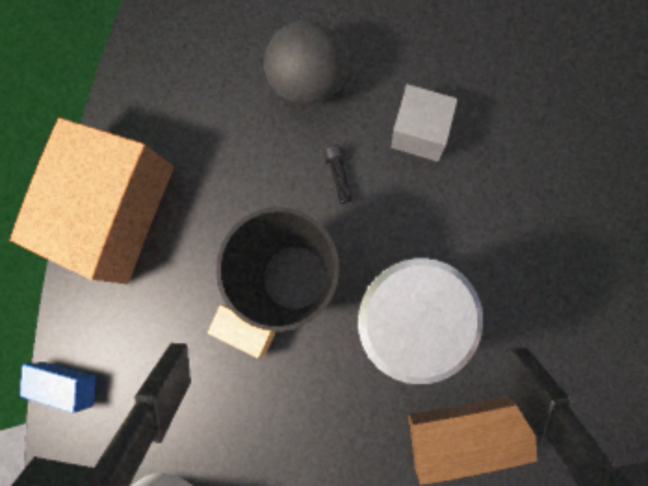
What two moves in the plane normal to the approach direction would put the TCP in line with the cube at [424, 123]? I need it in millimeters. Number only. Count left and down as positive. -63, -80
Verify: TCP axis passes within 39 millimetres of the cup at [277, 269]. no
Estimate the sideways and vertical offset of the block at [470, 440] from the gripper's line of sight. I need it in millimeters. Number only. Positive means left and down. -96, 132
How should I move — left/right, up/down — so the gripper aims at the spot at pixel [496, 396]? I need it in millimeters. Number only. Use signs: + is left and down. -126, 121
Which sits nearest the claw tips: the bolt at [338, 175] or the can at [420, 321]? can
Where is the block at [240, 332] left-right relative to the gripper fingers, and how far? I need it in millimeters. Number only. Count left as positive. 70
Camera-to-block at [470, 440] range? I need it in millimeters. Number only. 315
